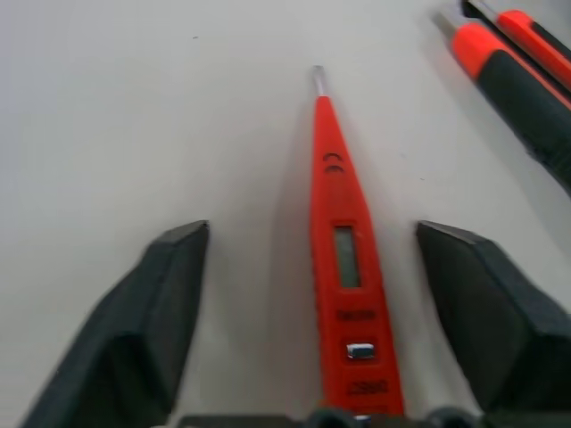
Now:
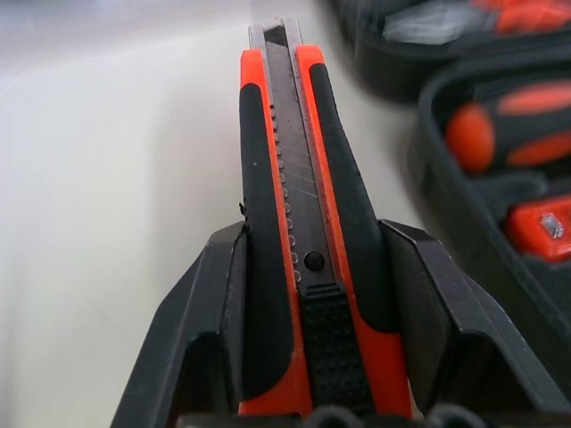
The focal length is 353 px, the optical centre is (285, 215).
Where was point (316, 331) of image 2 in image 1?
moved
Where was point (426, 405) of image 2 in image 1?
on the gripper
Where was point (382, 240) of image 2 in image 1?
on the gripper
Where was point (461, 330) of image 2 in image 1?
on the gripper
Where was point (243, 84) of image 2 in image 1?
moved
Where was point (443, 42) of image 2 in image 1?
out of view
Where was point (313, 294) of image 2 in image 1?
moved
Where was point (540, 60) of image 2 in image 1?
out of view
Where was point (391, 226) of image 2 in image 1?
on the gripper
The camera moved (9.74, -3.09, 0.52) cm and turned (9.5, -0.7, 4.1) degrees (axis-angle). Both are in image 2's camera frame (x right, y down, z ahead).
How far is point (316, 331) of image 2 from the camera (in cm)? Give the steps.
Same point in image 1: it moved, so can't triangulate
Depth ≈ 7.5 cm
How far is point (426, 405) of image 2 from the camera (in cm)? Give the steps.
Same point in image 1: it moves with the camera, so can't triangulate
Depth ≈ 6.5 cm
